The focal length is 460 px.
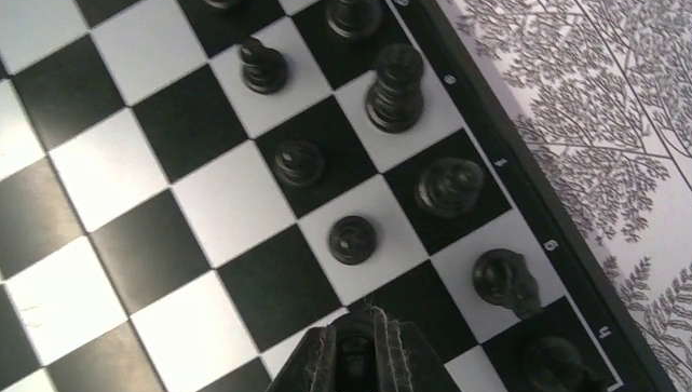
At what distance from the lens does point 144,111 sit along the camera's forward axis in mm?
159

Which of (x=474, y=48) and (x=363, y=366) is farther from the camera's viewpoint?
(x=474, y=48)

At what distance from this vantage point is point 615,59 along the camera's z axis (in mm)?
168

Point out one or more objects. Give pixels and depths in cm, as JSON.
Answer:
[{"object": "board", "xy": [57, 193], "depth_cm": 15.9}, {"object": "black pawn", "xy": [355, 364], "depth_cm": 9.4}]

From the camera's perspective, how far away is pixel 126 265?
0.155 m

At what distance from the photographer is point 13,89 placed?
162mm

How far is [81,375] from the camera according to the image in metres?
0.154

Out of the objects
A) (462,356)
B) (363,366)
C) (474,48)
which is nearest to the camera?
(363,366)

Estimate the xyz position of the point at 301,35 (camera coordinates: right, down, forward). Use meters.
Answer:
(-0.015, -0.055, 0.158)

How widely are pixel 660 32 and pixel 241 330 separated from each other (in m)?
0.184

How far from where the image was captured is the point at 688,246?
16.2cm

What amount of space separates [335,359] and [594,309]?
0.332 feet

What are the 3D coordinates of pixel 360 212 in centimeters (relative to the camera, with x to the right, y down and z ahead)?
(0.5, 0.5, 15.2)

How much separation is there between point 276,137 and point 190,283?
5.6 cm

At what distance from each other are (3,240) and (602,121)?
0.215 meters

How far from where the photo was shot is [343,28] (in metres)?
0.149

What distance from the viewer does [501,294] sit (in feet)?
0.435

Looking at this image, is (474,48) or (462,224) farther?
(474,48)
